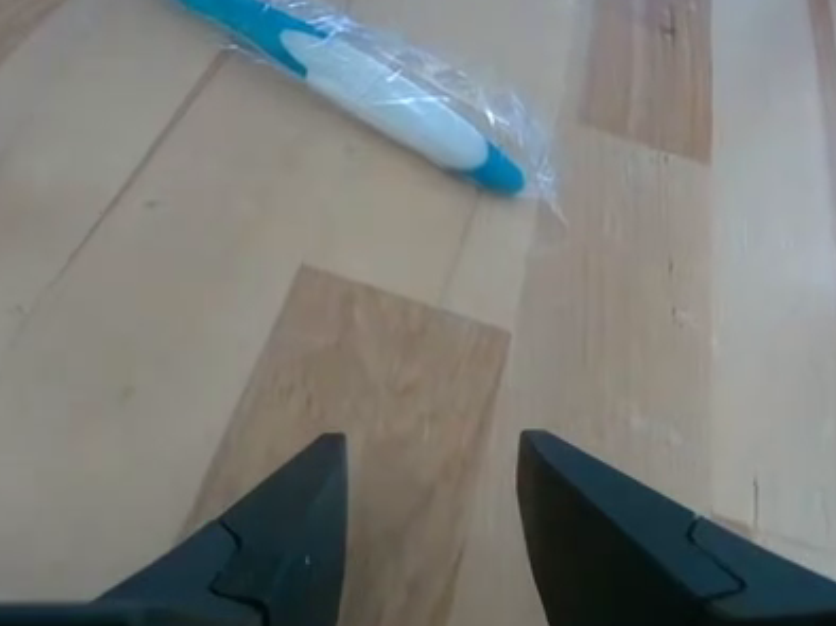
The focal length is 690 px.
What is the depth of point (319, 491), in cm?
8.2
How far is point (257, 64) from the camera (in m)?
0.178
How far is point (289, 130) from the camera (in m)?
0.166
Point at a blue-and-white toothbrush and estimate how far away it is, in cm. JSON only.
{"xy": [338, 68], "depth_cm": 17.2}
